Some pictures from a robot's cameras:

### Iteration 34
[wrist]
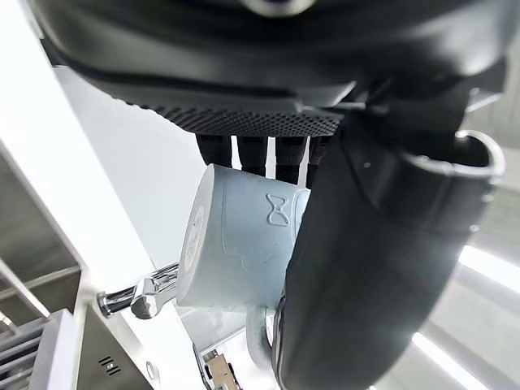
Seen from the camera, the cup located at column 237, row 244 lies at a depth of 4 inches.

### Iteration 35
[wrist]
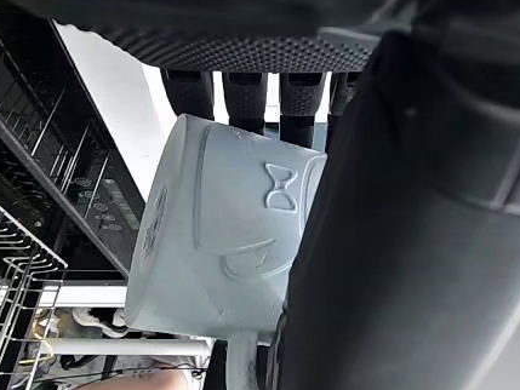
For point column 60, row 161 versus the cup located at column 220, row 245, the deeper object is point column 60, row 161.
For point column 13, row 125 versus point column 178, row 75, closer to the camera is point column 178, row 75.
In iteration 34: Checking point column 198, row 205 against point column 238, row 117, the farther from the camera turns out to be point column 198, row 205.
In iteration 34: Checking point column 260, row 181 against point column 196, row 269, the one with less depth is point column 196, row 269.
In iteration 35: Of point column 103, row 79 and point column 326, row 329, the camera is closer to point column 326, row 329.
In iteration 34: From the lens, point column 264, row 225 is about 4 inches away.
